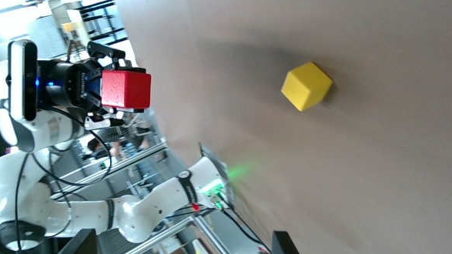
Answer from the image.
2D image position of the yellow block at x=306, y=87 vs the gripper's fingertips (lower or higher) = higher
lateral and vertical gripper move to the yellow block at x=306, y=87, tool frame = 15.8 centimeters to the right; 8.9 centimeters up
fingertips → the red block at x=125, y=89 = 24.8 centimeters
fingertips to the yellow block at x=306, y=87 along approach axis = 28.5 centimeters
